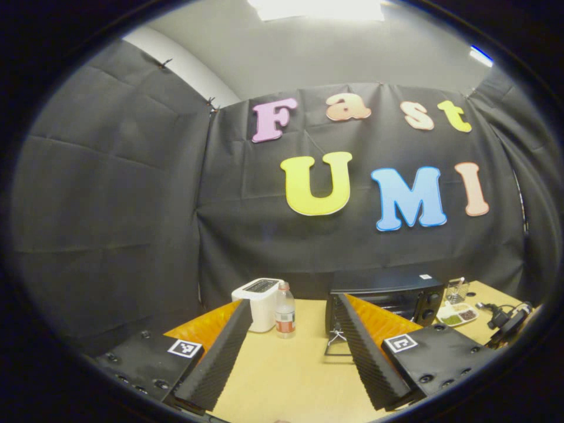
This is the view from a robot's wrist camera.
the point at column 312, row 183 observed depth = 89.3 cm
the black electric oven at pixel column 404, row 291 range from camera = 38.6 cm
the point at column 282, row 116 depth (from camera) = 106.2 cm
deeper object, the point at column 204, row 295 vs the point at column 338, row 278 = the point at column 204, row 295
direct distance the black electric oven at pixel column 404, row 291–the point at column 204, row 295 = 101.0 cm
